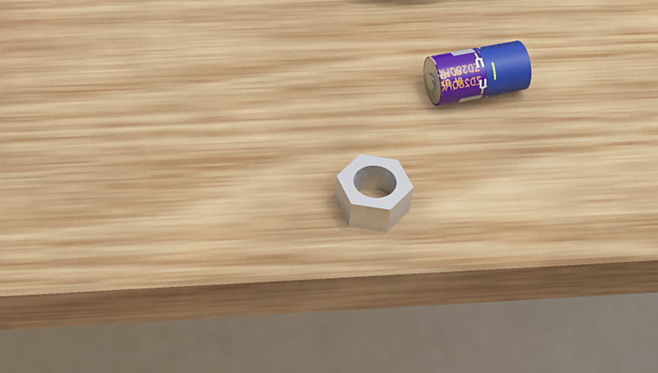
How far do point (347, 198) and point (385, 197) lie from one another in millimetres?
18

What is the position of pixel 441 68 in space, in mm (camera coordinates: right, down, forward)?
(57, -59, 751)

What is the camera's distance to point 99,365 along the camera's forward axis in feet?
4.531

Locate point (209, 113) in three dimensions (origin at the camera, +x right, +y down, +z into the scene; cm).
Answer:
(-6.0, -3.7, 75.5)

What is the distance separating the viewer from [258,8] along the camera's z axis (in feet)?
2.658

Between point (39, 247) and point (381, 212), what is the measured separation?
16.1 centimetres

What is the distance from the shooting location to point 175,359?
139.1 cm

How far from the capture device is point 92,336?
4.601 ft

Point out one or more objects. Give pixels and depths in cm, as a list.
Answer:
- nut (377, 179): 72.3 cm

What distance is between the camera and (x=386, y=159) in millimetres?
719

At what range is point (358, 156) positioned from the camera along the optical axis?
0.719m

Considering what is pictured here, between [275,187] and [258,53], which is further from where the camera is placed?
[258,53]

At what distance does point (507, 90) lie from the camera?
76.7 cm

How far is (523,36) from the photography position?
80.8 centimetres

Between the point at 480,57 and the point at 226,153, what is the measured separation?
0.139 m

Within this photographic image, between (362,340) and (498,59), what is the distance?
0.695m

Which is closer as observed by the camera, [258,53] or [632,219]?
[632,219]
